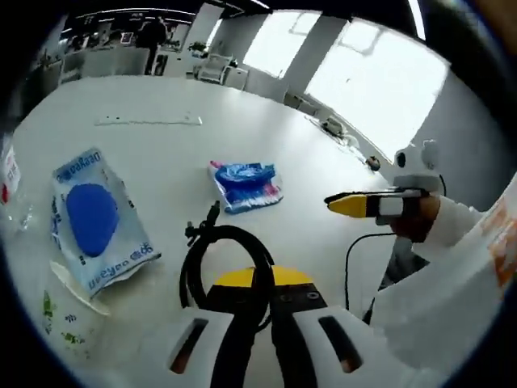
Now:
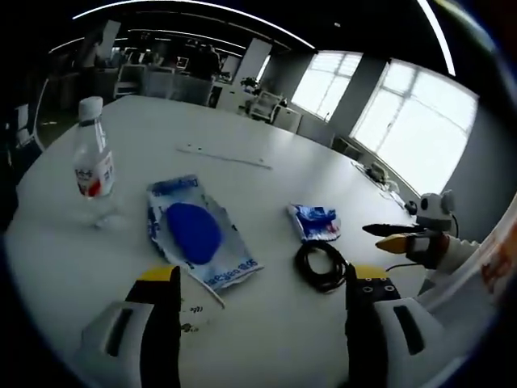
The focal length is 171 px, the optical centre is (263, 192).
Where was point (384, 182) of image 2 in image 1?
[342, 136]
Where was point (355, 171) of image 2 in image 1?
[309, 125]
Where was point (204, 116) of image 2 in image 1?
[138, 85]
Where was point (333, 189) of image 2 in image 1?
[278, 142]
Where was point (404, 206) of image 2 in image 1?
[365, 162]
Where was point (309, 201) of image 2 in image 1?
[243, 157]
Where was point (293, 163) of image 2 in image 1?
[229, 117]
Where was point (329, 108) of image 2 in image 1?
[282, 66]
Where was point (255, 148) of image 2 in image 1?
[184, 106]
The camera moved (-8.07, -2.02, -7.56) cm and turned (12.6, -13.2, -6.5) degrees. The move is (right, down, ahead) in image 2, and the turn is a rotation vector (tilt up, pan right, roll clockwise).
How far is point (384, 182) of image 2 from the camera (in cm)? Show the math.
Same point in image 1: (342, 136)
Lens distortion: too large to triangulate
Estimated depth ≈ 134.5 cm
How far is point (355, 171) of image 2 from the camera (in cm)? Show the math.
Same point in image 1: (309, 125)
Lens distortion: too large to triangulate
Estimated depth ≈ 108.9 cm
